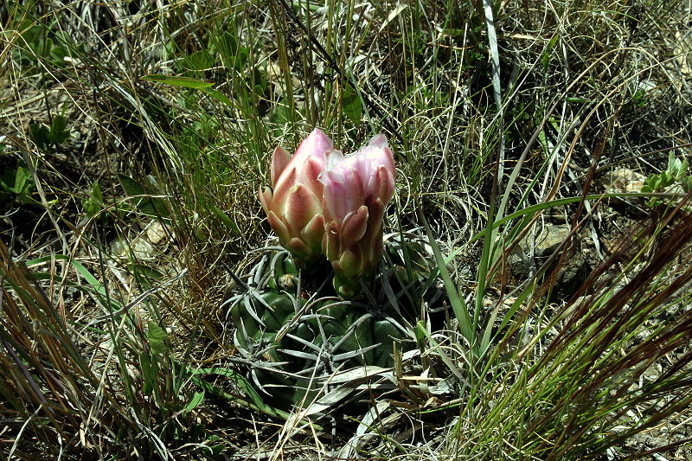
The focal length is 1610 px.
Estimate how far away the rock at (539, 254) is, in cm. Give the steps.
Opposite edges: (509, 275), (568, 232)
True size ~ 3.0 cm
Apparent size = sqrt((568 - 509)**2 + (275 - 232)**2) = 73 px
Depth = focal length * true size / apparent size = 1610 * 3.0 / 73 = 66.2 cm
